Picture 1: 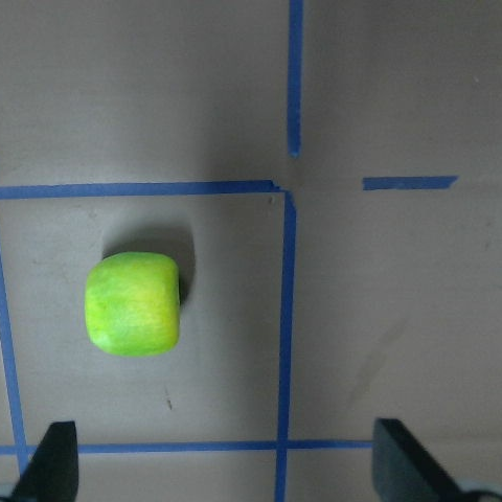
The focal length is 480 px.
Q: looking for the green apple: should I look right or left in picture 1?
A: left
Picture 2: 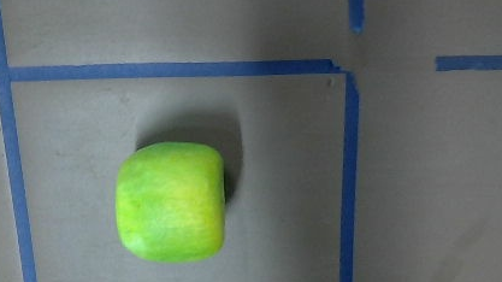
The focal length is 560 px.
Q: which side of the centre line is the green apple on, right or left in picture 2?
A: left
